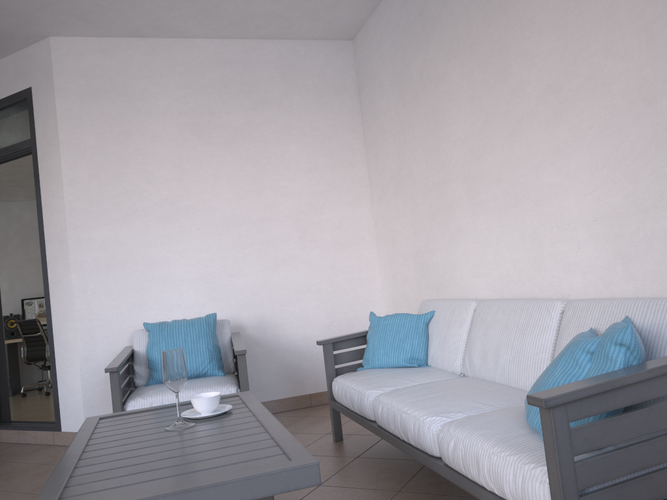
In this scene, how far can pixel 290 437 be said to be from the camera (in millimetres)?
1796

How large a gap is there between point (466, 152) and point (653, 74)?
129 centimetres

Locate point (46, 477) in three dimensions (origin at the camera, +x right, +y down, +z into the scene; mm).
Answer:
(-1660, 1317, 3342)

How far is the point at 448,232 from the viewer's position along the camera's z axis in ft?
11.6

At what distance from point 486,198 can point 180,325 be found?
83.2 inches

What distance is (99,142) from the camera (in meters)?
4.16

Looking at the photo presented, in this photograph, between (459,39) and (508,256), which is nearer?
(508,256)

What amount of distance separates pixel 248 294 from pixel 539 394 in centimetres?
313

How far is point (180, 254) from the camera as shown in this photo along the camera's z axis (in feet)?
13.9

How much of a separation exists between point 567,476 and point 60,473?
4.59ft

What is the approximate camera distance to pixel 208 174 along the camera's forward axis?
172 inches

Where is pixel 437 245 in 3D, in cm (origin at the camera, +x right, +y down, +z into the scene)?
(66, -3, 368)

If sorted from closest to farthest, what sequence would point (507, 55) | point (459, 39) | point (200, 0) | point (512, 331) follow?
1. point (512, 331)
2. point (507, 55)
3. point (459, 39)
4. point (200, 0)

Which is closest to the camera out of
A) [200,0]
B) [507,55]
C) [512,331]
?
[512,331]

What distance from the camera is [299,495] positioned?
2595 millimetres

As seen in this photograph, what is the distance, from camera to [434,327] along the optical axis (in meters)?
3.24

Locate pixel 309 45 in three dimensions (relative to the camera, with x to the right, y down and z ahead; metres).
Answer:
(-0.19, -1.66, 4.68)

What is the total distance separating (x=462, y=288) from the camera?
3.43 metres

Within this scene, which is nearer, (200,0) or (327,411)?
(200,0)

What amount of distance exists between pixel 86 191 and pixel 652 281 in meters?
3.57

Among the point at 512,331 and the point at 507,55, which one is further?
the point at 507,55

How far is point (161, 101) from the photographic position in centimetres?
430

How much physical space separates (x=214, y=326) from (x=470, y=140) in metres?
2.04
